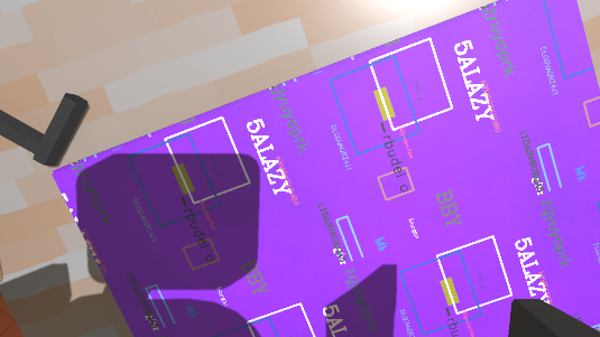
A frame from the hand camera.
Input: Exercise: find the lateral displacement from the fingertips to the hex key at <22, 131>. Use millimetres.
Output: 87 mm to the left
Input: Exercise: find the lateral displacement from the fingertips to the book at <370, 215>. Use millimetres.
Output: 33 mm to the right
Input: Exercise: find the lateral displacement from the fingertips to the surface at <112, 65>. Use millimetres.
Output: 57 mm to the left
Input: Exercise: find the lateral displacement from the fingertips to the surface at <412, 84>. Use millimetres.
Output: 46 mm to the right
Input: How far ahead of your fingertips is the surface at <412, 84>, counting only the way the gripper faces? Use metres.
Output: Roughly 0.058 m
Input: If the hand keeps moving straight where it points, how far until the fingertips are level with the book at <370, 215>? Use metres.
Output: Roughly 0.057 m
